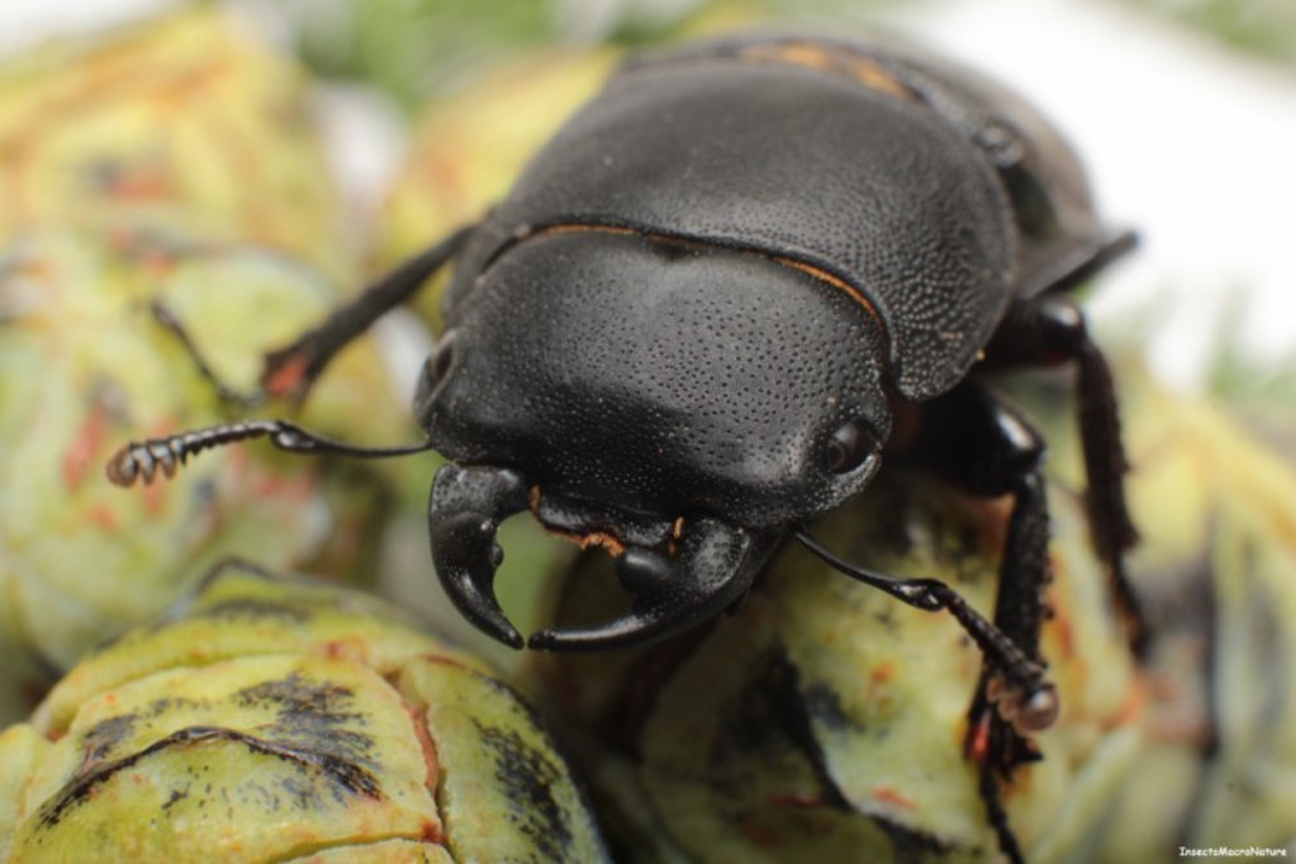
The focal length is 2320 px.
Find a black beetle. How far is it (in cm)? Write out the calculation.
Location: (752, 341)
Edge pixels: (109, 465), (1125, 244)
Size in the image = √((1125 - 109)² + (465 - 244)²) = 1040 px
True size ≈ 1.9 cm
Depth = focal length × true size / size in the image = 2320 × 1.9 / 1040 = 4.2 cm
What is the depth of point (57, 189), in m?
0.056
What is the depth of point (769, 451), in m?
0.040
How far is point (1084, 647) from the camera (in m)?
0.046
